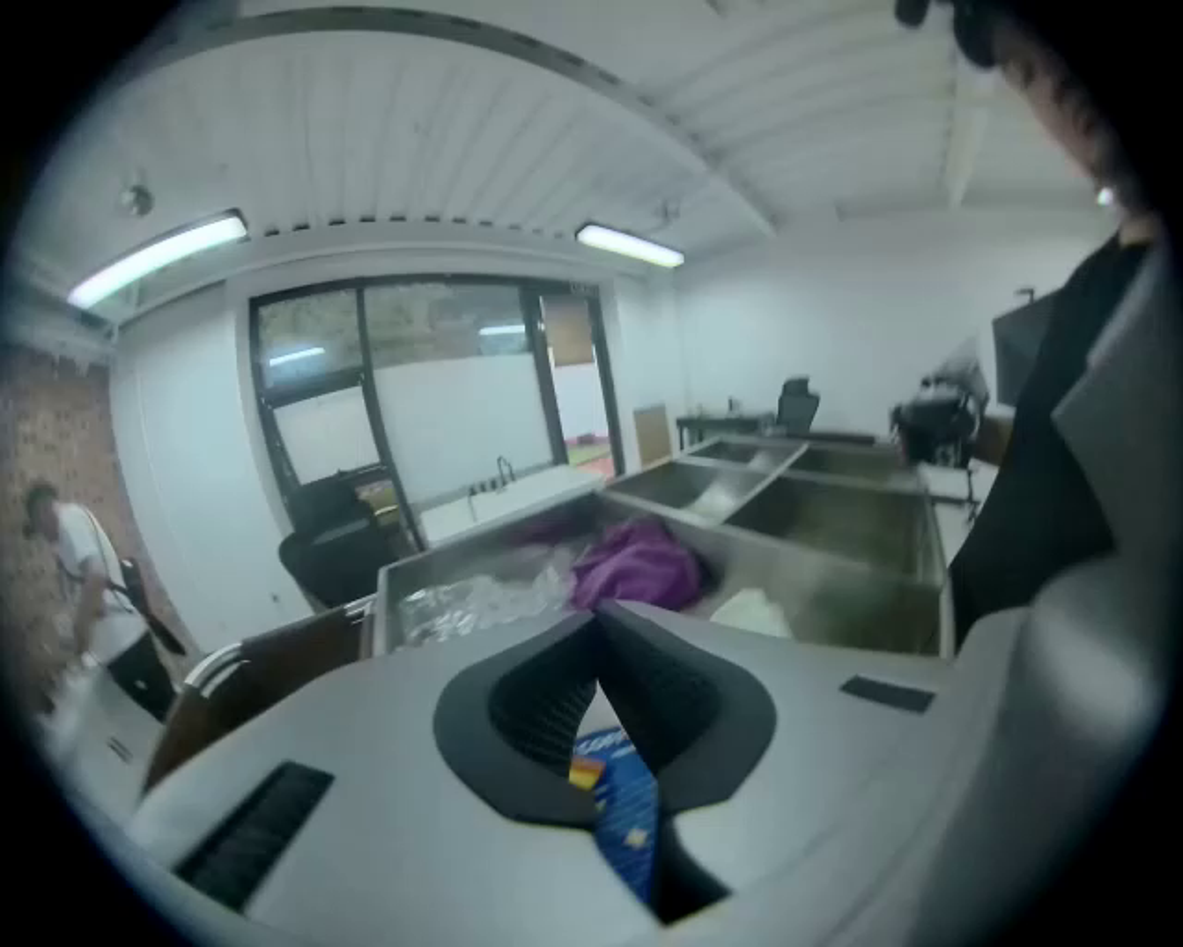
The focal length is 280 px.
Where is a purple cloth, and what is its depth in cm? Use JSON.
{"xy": [638, 563], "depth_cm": 29.2}
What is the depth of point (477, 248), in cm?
166.9
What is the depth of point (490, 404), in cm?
229.9
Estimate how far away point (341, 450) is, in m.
1.552
